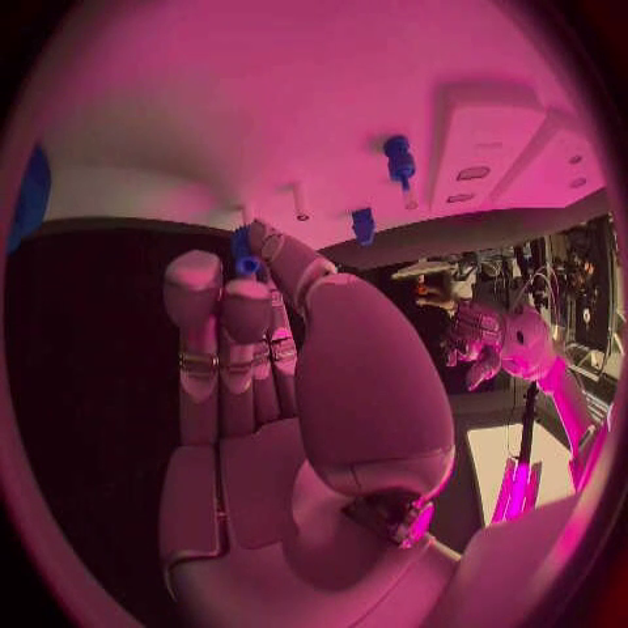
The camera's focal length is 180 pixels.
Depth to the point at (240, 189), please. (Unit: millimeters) 91 mm
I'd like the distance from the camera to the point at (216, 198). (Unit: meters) 0.09 m
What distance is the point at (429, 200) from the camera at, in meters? 0.12 m
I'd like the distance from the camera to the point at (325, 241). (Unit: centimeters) 23 cm
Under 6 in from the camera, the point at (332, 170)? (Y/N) Y
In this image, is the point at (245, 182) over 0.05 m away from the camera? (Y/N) Y
